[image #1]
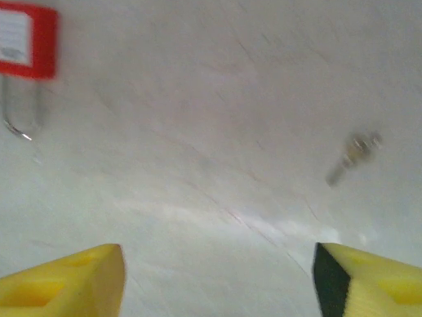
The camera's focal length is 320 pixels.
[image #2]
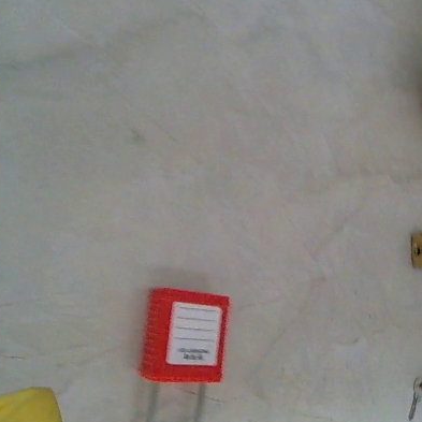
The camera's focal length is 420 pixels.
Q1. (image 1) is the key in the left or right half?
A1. right

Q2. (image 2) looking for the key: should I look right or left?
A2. right

